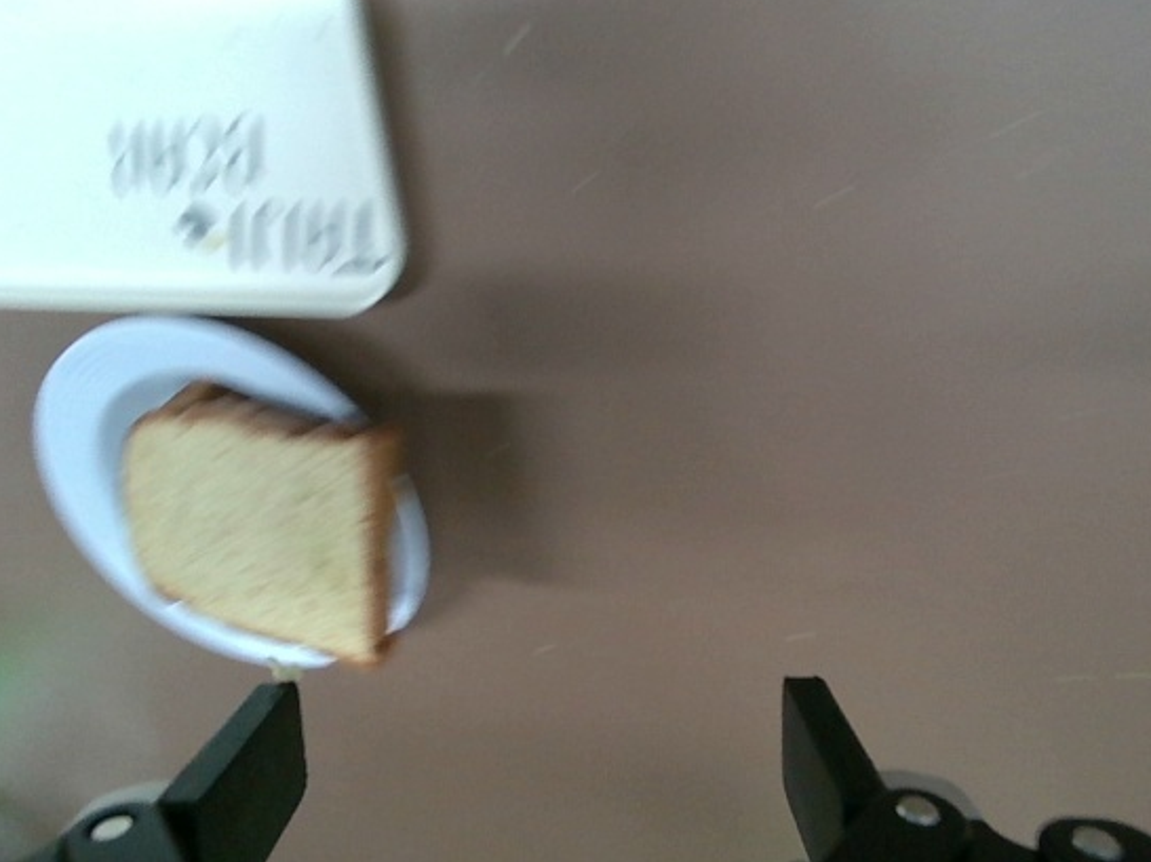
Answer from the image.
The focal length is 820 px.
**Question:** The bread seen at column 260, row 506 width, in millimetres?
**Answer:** 135 millimetres

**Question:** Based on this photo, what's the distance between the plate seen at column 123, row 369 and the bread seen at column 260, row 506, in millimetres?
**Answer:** 103 millimetres

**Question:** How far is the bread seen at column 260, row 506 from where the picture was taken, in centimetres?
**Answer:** 38.3 centimetres

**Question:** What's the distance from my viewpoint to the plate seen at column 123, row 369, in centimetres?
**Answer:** 40.3 centimetres

